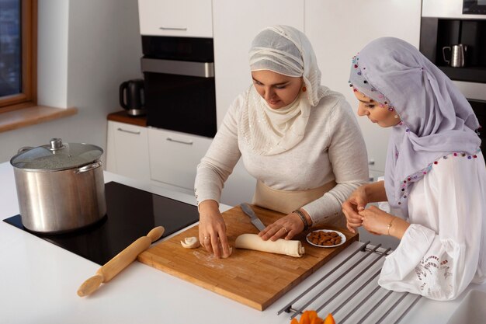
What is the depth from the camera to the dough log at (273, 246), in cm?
143.8
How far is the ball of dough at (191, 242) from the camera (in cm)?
150.9
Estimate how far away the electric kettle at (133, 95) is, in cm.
355.7
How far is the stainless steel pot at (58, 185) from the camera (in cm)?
162.1
